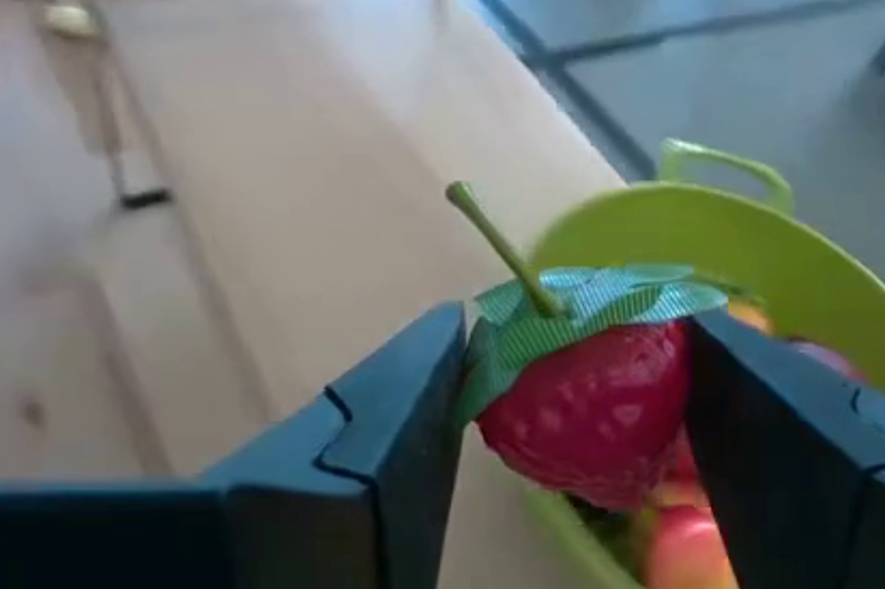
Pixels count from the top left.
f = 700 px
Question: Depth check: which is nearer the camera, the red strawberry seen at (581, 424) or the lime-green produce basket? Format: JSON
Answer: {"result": "red strawberry"}

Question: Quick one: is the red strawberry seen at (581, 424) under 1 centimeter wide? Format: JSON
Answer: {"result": false}

